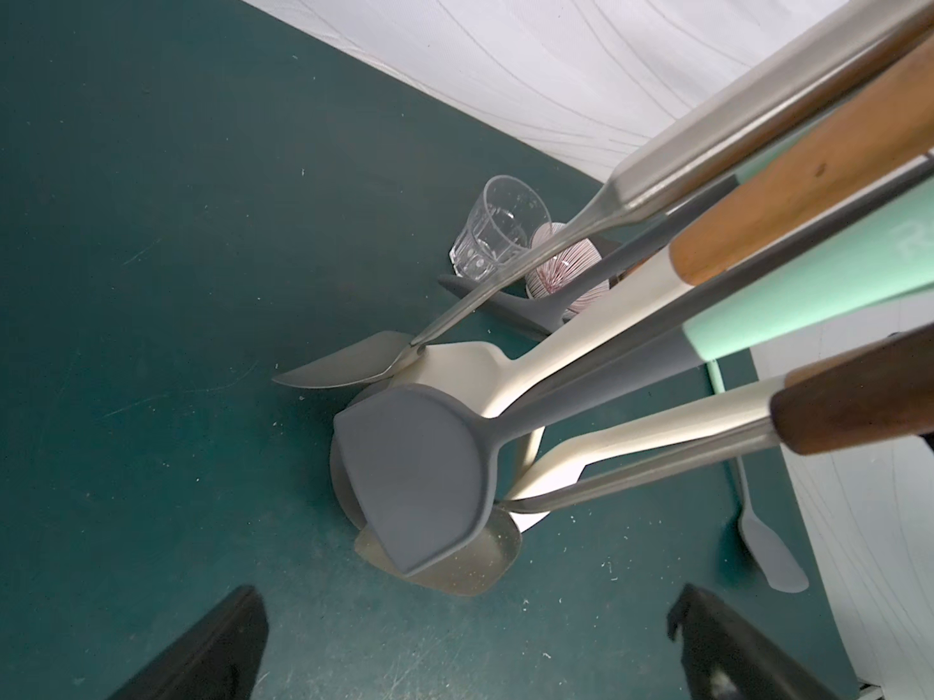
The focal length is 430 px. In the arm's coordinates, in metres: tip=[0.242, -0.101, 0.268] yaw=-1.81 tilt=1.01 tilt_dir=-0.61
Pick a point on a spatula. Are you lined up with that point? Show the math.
Spatula: pixel (868, 33)
Going straight down, the gripper lands at: (286, 597)
Error right in the image ~ 0.044 m
Error up in the image ~ 0.100 m
Image right, in the arm's axes = (cos(yaw), sin(yaw)) = (cos(-1.81), sin(-1.81)) = (-0.237, -0.972)
Image up, in the arm's axes = (-sin(yaw), cos(yaw)) = (0.972, -0.237)
Move = error right * image right + error up * image up = 0.044 * (-0.237, -0.972) + 0.100 * (0.972, -0.237) = (0.087, -0.066) m
Target = tip + move = (0.242, -0.101) + (0.087, -0.066) = (0.329, -0.167) m
Length of the move = sqrt(0.087**2 + (-0.066)**2) = 0.109 m
Lined up (within 0.02 m)? 0.109 >= 0.02, so no
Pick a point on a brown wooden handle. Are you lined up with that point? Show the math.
Brown wooden handle: pixel (821, 171)
Going straight down, the gripper lands at: (286, 597)
Error right in the image ~ 0.044 m
Error up in the image ~ 0.078 m
Image right, in the arm's axes = (cos(yaw), sin(yaw)) = (cos(-1.81), sin(-1.81)) = (-0.237, -0.972)
Image up, in the arm's axes = (-sin(yaw), cos(yaw)) = (0.972, -0.237)
Move = error right * image right + error up * image up = 0.044 * (-0.237, -0.972) + 0.078 * (0.972, -0.237) = (0.065, -0.061) m
Target = tip + move = (0.242, -0.101) + (0.065, -0.061) = (0.307, -0.162) m
Length of the move = sqrt(0.065**2 + (-0.061)**2) = 0.089 m
Lined up (within 0.02 m)? 0.089 >= 0.02, so no
